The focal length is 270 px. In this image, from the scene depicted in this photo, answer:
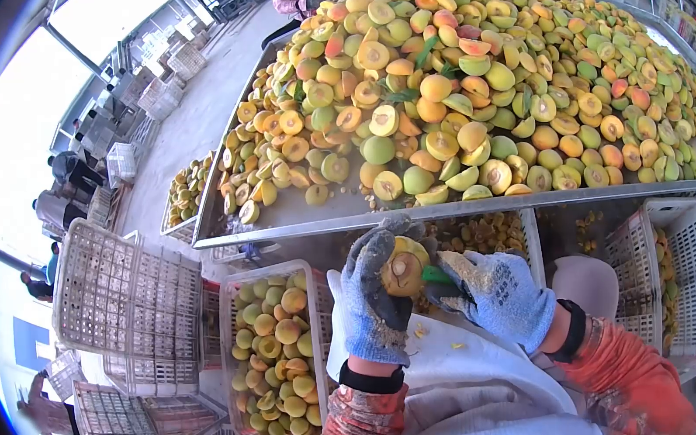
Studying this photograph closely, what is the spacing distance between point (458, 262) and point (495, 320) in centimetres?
6.8

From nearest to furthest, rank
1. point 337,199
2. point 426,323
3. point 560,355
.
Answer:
point 560,355 → point 426,323 → point 337,199

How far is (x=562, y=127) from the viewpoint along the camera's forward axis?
410 mm

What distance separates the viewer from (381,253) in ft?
0.813

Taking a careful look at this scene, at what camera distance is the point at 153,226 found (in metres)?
1.916

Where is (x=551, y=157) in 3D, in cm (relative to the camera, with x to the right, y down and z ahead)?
(40.5, -13.2, 41.8)

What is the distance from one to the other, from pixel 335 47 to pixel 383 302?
56.1cm

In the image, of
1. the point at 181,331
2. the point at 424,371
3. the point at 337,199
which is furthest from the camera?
the point at 181,331

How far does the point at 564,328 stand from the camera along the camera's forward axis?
0.180 m

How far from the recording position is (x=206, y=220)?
78.5cm

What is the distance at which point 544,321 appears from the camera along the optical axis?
7.39 inches

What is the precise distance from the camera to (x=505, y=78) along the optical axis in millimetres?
428

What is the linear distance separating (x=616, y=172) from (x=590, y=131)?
0.111 m

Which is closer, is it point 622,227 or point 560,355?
point 560,355

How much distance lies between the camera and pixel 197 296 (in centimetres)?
81.6

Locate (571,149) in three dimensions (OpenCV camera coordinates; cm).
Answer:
(44.9, -15.2, 39.5)

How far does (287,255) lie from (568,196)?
0.801 metres

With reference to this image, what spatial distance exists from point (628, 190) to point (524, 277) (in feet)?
1.340

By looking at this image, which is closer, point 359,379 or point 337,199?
point 359,379

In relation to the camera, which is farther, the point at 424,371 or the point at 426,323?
the point at 426,323

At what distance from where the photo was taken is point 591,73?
41.7 centimetres

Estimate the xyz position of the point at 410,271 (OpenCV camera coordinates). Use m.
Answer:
(0.064, 0.056, 0.268)

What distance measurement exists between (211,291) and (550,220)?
123.7cm
